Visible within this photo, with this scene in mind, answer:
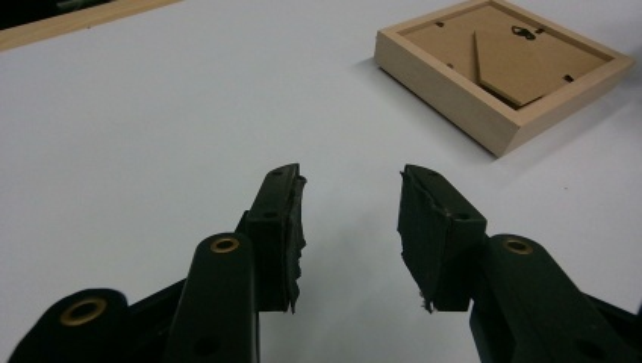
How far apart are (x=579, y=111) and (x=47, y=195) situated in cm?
34.0

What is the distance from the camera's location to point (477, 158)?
0.656ft

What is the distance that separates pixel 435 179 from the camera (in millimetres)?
95

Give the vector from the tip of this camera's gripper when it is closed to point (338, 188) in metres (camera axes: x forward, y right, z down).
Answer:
(0.074, 0.000, 0.002)

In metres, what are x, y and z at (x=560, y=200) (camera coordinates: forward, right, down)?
(0.180, 0.133, 0.010)

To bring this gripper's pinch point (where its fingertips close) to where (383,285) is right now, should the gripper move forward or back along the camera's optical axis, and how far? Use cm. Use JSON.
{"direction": "forward", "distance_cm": 3.9}

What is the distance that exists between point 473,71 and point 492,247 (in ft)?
0.56

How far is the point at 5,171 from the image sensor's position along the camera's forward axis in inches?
7.57

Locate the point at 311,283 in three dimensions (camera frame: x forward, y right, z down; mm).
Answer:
(151, -5, 47)

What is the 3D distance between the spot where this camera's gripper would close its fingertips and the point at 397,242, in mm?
66

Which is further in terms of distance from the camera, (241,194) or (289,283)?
(241,194)

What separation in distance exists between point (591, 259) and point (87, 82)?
34.1 cm

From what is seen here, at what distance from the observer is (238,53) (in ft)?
0.89

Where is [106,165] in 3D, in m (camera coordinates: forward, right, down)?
(0.196, -0.129, -0.010)

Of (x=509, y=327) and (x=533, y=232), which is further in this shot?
(x=533, y=232)

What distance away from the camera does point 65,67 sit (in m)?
0.26

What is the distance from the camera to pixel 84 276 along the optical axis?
6.03 inches

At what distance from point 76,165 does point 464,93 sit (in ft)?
0.77

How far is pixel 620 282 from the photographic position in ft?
0.50

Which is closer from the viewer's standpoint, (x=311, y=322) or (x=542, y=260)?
(x=542, y=260)

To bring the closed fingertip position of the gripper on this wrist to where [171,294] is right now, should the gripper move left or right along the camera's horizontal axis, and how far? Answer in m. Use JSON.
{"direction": "left", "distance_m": 0.041}

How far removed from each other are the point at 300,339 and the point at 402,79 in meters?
0.18

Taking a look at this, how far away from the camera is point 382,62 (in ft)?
0.80

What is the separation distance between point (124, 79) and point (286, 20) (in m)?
0.15

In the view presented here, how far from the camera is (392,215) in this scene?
0.17 m

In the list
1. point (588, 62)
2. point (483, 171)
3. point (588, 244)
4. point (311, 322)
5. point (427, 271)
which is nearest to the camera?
point (427, 271)

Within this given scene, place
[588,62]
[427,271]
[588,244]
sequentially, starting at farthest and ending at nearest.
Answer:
[588,62] → [588,244] → [427,271]
